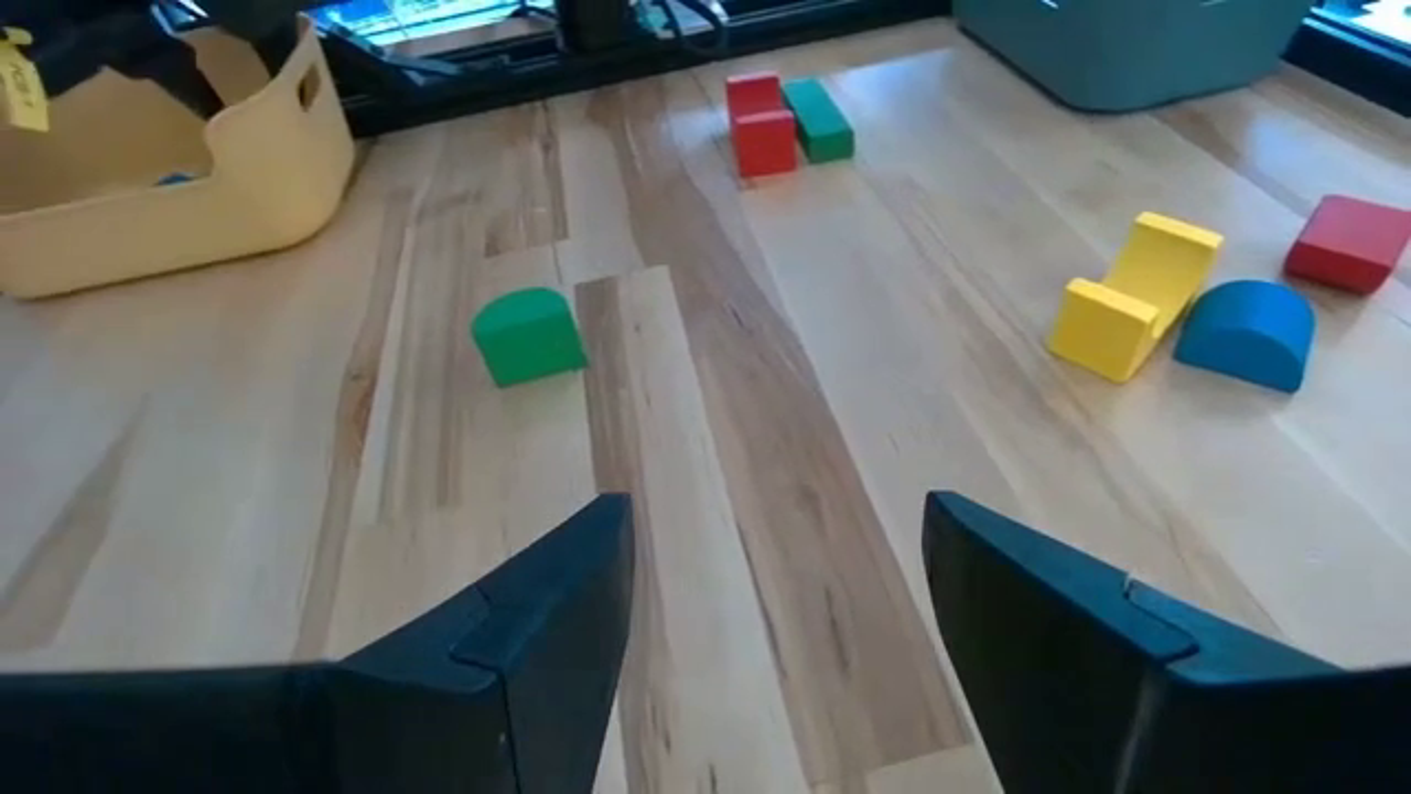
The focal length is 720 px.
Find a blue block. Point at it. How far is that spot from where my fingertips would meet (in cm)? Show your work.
Where the fingertips would meet: pixel (789, 521), depth ≈ 10.9 cm
Blue block: pixel (1246, 331), depth ≈ 23.6 cm
Ahead = object depth − fingertip depth = 23.6 − 10.9 = 12.7 cm
Right of the fingertips ≈ 16.4 cm
Down from the fingertips ≈ -4.1 cm
Distance = √(ahead² + right² + down²) = √(12.7² + 16.4² + (-4.1)²) = 21.1 cm
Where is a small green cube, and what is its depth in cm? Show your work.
Location: (525, 334)
Edge pixels: (477, 347), (575, 323)
Span in pixels = √((575 − 477)² + (347 − 323)²) = 101 px
Real span ≈ 3.9 cm
Distance from the camera = focal length × real span ÷ span in pixels = 720 × 3.9 ÷ 101 = 27.8 cm
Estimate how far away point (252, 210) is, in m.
0.361
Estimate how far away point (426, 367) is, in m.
0.304
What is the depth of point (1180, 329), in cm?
26.5
